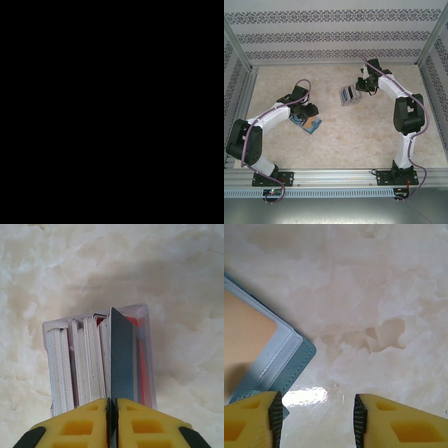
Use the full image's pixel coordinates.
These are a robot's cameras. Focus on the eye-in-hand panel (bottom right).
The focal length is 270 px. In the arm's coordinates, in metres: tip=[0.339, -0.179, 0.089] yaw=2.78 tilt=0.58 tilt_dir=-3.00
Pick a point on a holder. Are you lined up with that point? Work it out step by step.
Holder: pixel (301, 350)
Going straight down, the gripper lands at: (263, 352)
Error right in the image ≈ 0.025 m
Error up in the image ≈ -0.004 m
Image right, in the arm's axes = (cos(yaw), sin(yaw)) = (cos(2.78), sin(2.78)) = (-0.935, 0.354)
Image up, in the arm's axes = (-sin(yaw), cos(yaw)) = (-0.354, -0.935)
Move = error right × image right + error up × image up = 0.025 × (-0.935, 0.354) + (-0.004) × (-0.354, -0.935) = (-0.022, 0.013) m
New position = tip + move = (0.339, -0.179) + (-0.022, 0.013) = (0.317, -0.166) m
Distance to move = √((-0.022)² + 0.013²) = 0.026 m
Lined up (within 0.02 m)? 0.026 ≥ 0.02, so no
